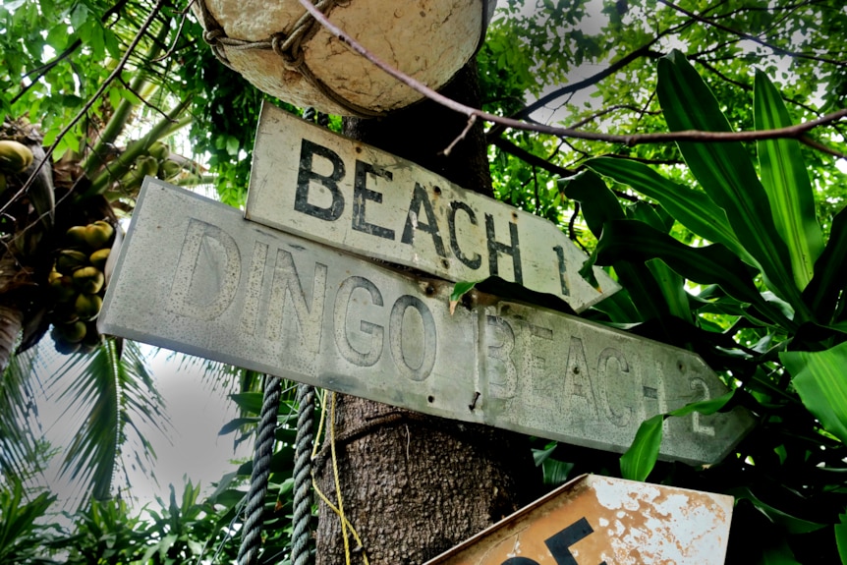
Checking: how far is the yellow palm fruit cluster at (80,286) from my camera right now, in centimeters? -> Maybe 296.2 centimeters.
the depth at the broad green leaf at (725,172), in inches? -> Roughly 53.9 inches.
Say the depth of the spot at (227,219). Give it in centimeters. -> It's roughly 105.6 centimeters from the lens.
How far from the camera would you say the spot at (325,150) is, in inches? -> That's 46.3 inches.
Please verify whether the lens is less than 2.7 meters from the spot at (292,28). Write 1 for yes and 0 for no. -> 1
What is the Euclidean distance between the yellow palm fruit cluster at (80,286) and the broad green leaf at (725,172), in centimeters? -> Around 224.5 centimeters, point to point.
